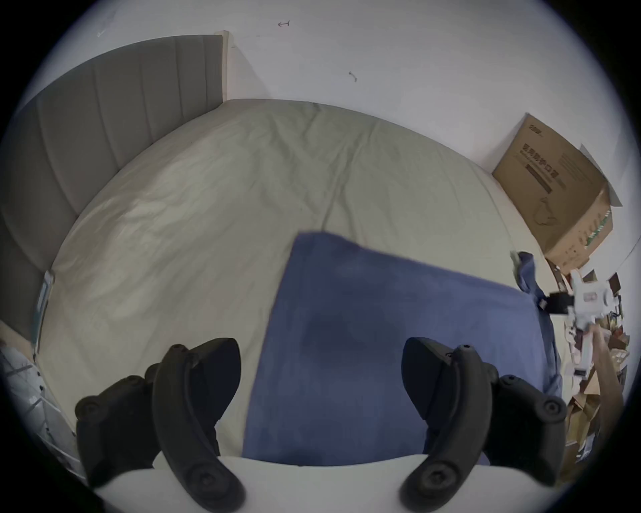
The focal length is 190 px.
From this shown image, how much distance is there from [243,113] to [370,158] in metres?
0.46

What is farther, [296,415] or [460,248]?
[460,248]

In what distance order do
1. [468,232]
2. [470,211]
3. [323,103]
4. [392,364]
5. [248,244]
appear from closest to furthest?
[392,364], [248,244], [468,232], [470,211], [323,103]

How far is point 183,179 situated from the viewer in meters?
0.26

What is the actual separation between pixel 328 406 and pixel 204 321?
137 millimetres

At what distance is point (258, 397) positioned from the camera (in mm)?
125

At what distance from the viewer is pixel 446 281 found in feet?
0.74

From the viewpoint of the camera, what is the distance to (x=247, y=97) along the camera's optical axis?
2.093 feet

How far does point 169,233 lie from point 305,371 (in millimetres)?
229

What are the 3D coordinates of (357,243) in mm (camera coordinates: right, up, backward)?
(46, 18, -233)

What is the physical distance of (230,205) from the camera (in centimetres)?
23.5

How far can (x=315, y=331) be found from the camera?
167 mm

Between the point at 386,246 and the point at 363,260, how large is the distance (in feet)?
0.14

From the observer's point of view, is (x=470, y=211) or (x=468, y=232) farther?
(x=470, y=211)

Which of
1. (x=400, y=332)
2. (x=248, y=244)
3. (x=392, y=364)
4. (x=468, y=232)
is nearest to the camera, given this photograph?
(x=392, y=364)

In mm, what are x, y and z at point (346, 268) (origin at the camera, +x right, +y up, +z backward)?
(29, -12, -210)

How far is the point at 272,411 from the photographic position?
0.12 m

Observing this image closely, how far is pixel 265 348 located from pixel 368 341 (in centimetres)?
9.6

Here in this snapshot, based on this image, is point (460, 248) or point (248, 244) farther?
point (460, 248)

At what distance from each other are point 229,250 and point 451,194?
48.6 cm

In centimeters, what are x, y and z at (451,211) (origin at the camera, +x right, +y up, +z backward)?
(27.3, 9.6, -33.1)

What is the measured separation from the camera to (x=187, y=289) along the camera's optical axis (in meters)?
0.16

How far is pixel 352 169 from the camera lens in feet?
1.10
